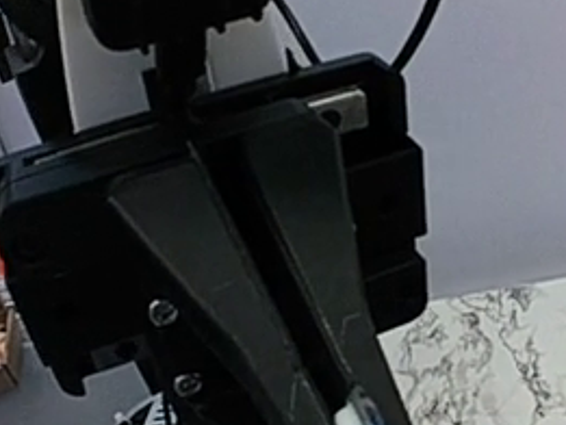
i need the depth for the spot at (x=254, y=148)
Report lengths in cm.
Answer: around 14.8 cm
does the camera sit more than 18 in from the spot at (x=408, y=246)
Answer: no
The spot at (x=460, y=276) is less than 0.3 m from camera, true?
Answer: no
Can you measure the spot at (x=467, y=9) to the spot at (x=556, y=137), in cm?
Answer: around 15.6 cm
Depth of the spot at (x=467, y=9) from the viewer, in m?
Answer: around 0.656 m
